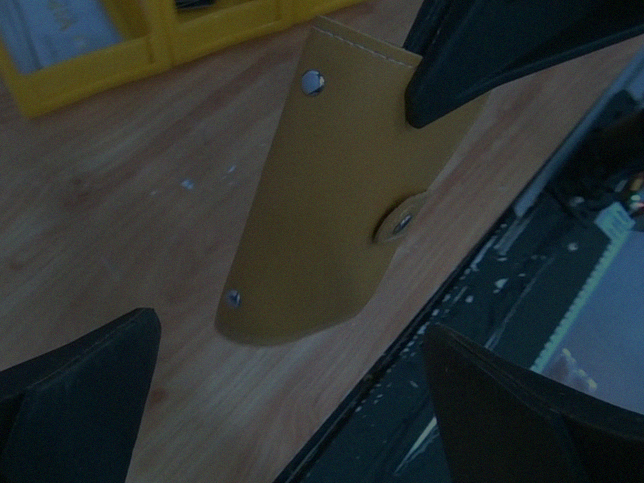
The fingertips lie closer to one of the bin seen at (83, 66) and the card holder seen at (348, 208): the card holder.
